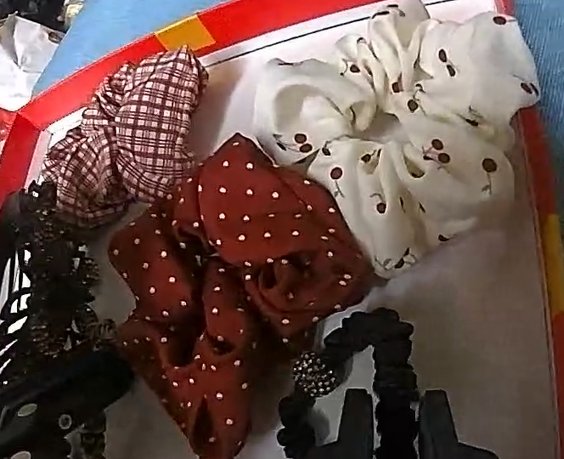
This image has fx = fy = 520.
Who is nearer to the camera, the point at column 131, row 281 or the point at column 549, row 269?
point at column 549, row 269
Is the point at column 27, row 325 nearer than 360 millimetres to the camera or not? Return a boolean.
true
Identify whichever of the point at column 56, row 23 and the point at column 331, row 293 lies farther from the camera.
point at column 56, row 23
